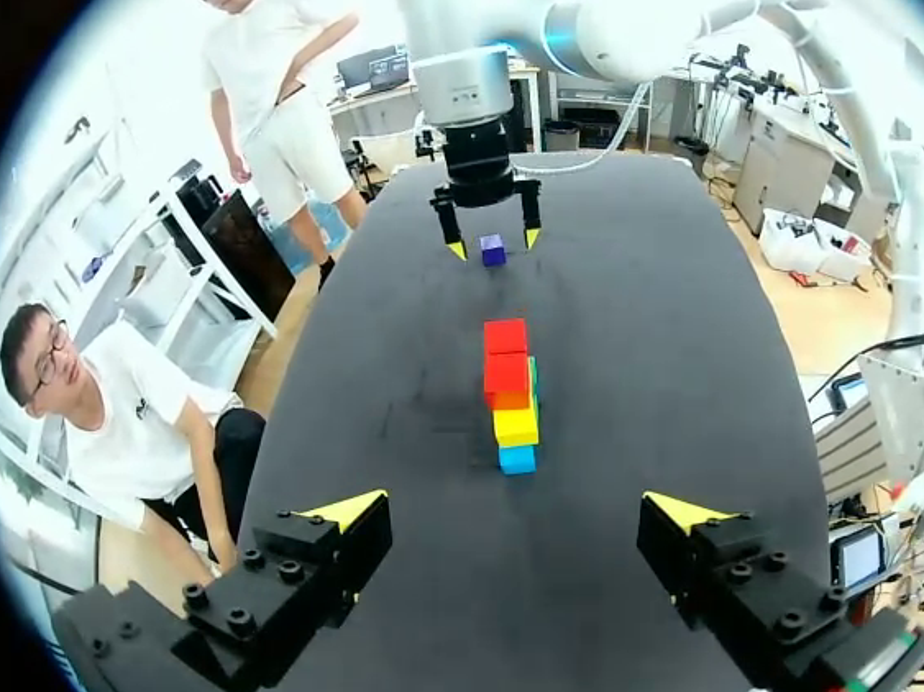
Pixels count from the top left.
What's the range from the camera to the red cube at pixel 506,371, in m? 0.239 m
How broad is the red cube at pixel 506,371, in m? 0.030 m
How far does the camera sit from the purple cube at pixel 491,245, in m? 0.449 m
